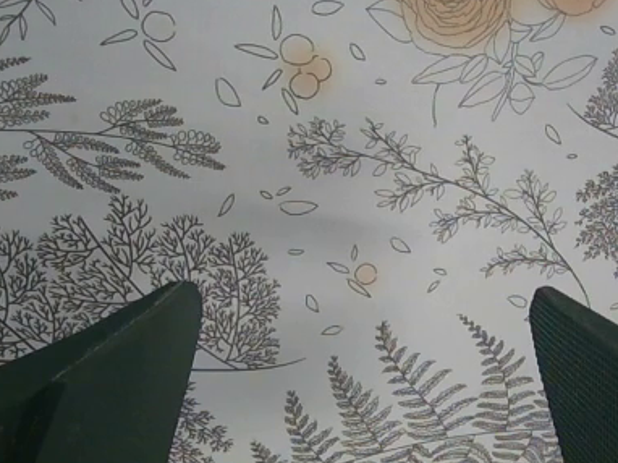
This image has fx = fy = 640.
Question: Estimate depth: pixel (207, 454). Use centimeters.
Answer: About 20.9 cm

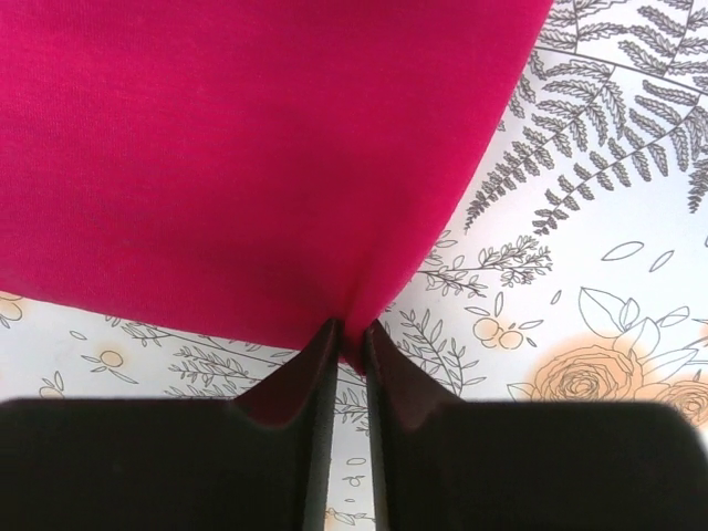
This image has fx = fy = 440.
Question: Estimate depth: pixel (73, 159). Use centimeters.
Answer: About 11.8 cm

